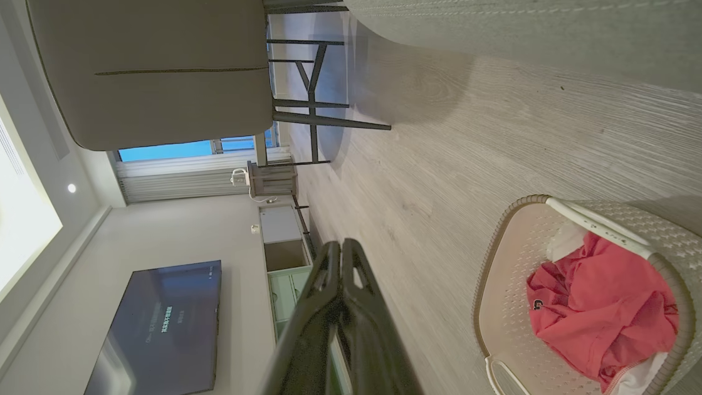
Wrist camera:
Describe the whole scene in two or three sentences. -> The picture is turned sideways and shows a bright room with a pale wood-look floor, a dark screen on a light wall, and a window with curtains. A light-coloured woven-look basket holding red and white fabric sits on the floor near a black gripper. A grey-brown seat and thin dark legs are visible on the other side of the view.
What's the z-distance of the wall TV @ (x=158, y=331) from the camera in inches? Return JSON. -> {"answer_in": 80.5}
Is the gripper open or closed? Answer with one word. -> Closed
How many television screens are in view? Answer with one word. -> One
